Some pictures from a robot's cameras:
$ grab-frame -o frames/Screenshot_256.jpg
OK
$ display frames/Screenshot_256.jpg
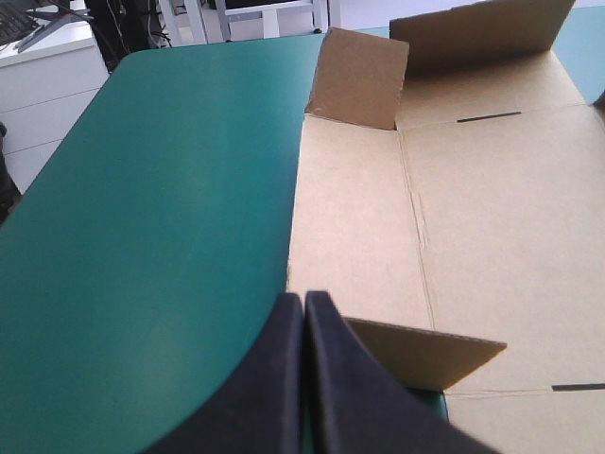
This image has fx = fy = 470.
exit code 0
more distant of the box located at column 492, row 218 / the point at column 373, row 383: The box located at column 492, row 218.
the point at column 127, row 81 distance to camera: 65.6 cm.
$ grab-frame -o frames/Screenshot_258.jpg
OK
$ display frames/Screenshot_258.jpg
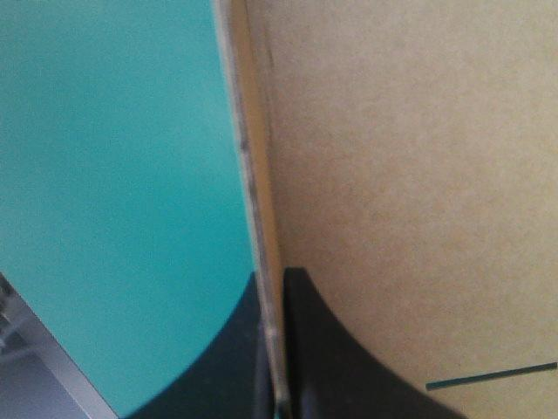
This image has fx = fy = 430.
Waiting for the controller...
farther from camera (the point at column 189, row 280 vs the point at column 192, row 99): The point at column 189, row 280.
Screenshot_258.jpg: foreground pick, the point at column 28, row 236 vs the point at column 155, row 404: The point at column 155, row 404.
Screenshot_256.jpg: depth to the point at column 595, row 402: 26.7 cm.
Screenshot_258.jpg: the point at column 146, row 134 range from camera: 33.3 cm.
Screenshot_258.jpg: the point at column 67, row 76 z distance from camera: 35.9 cm.
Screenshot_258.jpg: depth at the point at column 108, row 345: 44.0 cm.
